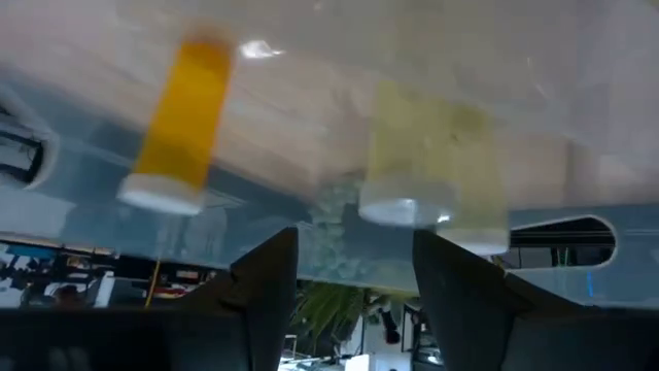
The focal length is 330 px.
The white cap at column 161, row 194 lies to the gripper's left.
